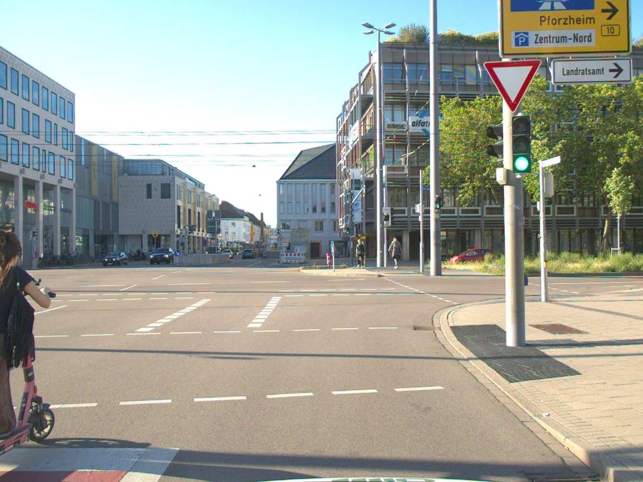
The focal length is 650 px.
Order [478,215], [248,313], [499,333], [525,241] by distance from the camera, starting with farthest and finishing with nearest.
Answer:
[525,241] → [478,215] → [248,313] → [499,333]

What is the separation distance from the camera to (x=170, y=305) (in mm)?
16495

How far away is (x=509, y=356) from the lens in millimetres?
8899

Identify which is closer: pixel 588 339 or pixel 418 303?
pixel 588 339

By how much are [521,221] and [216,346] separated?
59.5 meters

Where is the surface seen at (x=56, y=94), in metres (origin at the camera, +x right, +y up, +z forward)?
(-32.17, 16.95, 80.22)

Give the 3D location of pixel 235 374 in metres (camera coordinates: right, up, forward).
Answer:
(-1.01, -1.50, 7.65)

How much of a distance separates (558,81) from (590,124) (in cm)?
5734

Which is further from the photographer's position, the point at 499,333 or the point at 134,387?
the point at 499,333

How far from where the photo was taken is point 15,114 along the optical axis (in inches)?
2742

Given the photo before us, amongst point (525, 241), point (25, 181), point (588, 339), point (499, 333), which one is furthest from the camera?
point (25, 181)

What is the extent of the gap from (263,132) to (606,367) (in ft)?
86.9

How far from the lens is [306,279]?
2608 centimetres

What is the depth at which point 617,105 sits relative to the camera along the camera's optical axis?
66886 millimetres

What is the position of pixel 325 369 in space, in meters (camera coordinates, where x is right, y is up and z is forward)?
(0.05, -1.48, 7.88)

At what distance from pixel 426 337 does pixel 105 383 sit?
5219 millimetres

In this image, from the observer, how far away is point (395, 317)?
13.2 m

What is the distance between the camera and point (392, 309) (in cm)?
1504

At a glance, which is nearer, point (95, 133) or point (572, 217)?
point (95, 133)

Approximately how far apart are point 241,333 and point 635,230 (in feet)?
227

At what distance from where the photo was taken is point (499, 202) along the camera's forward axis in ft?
198

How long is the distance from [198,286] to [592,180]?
142 ft

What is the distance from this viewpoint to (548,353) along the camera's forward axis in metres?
8.81
